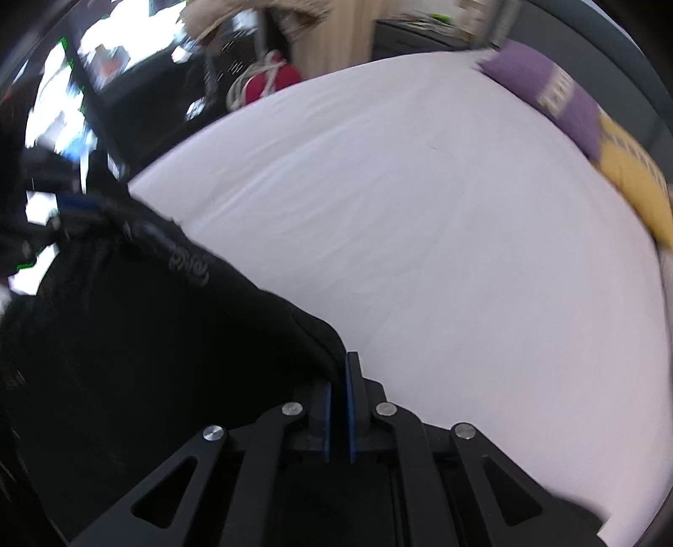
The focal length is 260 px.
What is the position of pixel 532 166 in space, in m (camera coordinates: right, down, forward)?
(0.295, -0.184, 0.269)

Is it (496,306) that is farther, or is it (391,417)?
(496,306)

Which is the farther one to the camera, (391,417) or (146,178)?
(146,178)

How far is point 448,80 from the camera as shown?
0.342m

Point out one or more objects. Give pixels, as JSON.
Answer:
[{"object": "pants", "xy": [147, 337]}]

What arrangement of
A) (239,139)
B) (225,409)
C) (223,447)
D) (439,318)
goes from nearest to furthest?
(223,447) → (225,409) → (439,318) → (239,139)

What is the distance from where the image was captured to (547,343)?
17.6 cm

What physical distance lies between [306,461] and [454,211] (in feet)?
0.744

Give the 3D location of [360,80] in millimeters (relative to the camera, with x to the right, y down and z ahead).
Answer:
(38, -315, 295)

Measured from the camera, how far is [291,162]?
0.709 feet

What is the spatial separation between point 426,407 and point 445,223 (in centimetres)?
15.1

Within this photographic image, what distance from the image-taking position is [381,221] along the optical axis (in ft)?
0.656

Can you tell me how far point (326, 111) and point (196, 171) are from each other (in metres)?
0.164

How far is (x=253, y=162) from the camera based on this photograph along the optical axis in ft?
0.699

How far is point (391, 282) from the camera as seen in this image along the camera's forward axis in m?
0.182

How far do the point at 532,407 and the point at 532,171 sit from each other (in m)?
0.318

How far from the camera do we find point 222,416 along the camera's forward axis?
13.7 centimetres

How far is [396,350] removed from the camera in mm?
165
